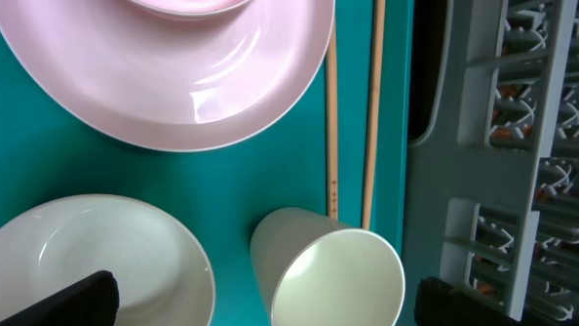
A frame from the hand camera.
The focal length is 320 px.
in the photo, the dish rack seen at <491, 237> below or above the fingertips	above
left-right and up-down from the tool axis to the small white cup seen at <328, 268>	4.3 centimeters to the right / 8.4 centimeters down
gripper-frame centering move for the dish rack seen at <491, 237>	14.9 centimeters to the right / 5.6 centimeters down
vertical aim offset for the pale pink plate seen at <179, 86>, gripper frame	3.6 centimeters up
